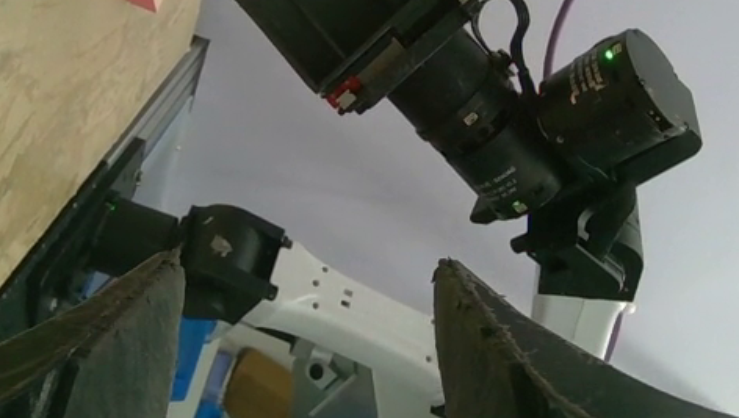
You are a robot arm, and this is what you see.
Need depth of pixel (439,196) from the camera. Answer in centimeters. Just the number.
85.1

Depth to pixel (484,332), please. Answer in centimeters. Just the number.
10.1

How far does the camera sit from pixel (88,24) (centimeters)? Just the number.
36.4

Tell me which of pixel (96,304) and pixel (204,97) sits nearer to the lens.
pixel (96,304)

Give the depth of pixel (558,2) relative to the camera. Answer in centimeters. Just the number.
69.6

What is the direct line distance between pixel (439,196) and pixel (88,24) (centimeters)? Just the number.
55.2

